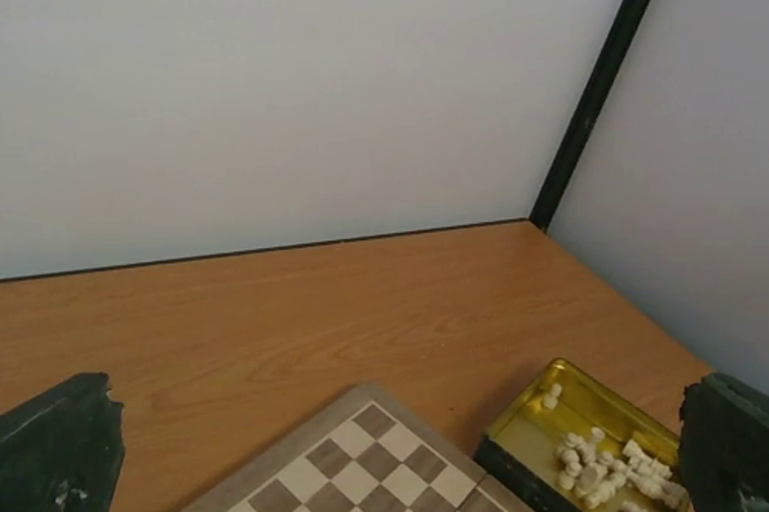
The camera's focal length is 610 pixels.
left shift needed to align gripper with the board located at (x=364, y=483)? yes
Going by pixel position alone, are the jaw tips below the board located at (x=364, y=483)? no
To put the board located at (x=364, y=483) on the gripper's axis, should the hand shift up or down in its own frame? down
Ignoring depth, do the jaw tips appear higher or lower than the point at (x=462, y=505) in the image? higher
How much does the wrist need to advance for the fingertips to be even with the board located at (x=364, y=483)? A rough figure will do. 0.27 m
